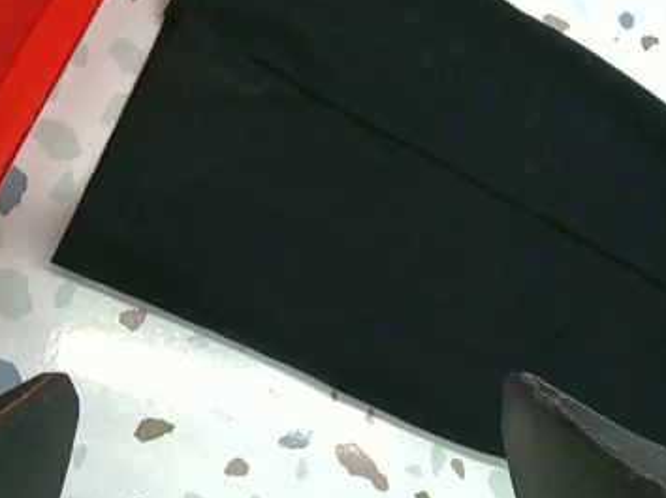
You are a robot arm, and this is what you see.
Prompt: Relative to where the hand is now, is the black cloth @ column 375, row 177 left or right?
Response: Confirmed: right.

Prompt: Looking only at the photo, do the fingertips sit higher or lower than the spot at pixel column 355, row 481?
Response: In the photo, the fingertips appear higher than the spot at pixel column 355, row 481.

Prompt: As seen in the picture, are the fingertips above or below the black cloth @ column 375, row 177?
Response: In the picture, the fingertips are below the black cloth @ column 375, row 177.

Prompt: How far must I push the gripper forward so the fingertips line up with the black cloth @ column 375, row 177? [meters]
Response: Around 0.189 meters forward.

